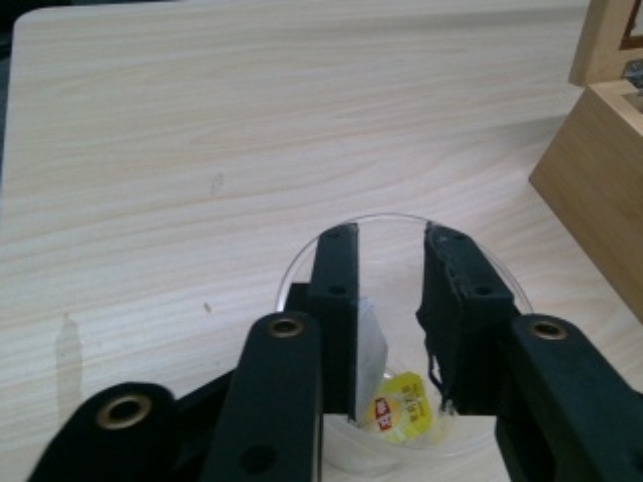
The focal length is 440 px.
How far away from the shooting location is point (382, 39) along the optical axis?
1.225ft

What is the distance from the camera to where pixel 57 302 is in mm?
213

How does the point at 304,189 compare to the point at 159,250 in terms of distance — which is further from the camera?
the point at 304,189

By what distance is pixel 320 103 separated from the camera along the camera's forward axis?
12.38 inches

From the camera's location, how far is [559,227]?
25.9cm

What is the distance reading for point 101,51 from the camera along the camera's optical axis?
333 millimetres

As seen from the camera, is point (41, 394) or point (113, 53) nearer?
point (41, 394)

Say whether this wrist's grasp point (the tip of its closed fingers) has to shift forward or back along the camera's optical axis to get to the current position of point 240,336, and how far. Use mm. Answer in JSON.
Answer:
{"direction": "forward", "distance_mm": 95}

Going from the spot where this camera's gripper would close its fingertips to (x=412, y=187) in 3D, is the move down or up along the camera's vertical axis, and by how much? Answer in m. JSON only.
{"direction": "up", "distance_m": 0.041}

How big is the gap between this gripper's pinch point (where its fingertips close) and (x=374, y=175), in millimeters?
170

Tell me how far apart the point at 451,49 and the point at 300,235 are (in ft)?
0.804

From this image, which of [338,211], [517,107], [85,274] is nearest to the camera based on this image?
[85,274]

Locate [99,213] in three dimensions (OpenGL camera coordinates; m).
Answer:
(-0.119, 0.015, -0.244)

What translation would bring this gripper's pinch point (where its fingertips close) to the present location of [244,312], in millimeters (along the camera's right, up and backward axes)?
(-56, -27, -103)

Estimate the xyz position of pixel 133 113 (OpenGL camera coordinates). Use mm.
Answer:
(-122, 83, -294)

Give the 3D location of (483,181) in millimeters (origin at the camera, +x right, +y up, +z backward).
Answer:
(106, 39, -278)

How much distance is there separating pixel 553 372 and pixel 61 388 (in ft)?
0.648

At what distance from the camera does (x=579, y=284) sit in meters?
0.236

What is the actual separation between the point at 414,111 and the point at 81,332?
250 millimetres

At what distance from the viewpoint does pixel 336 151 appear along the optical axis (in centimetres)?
28.6

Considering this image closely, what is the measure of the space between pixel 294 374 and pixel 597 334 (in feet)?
0.717

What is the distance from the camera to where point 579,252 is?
0.817 feet

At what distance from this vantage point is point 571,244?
0.253 meters

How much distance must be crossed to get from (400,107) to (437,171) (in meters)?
0.067

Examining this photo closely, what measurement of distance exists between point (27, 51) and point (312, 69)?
0.666ft

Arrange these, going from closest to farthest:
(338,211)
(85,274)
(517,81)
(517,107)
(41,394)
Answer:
(41,394) < (85,274) < (338,211) < (517,107) < (517,81)

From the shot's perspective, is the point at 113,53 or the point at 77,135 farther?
the point at 113,53
